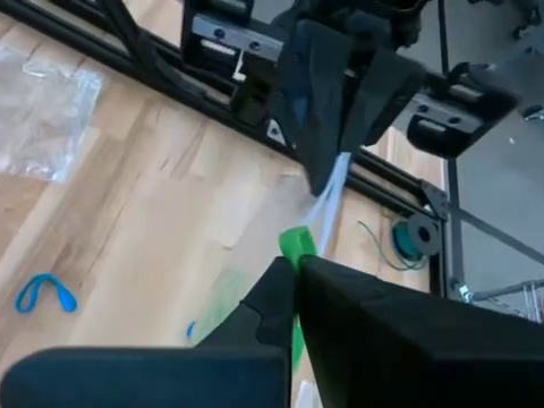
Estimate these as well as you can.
Distance of the green strip at (292, 241) from the lens in mm? Return JSON. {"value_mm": 108}
Depth reading at pixel (542, 227) in mm? Return JSON. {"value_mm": 2232}
Distance, the green strip at (292, 241) to pixel (270, 128) in mm? Return JSON. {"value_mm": 439}
What depth does the camera see pixel (32, 342) at in mm? Return JSON. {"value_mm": 317}
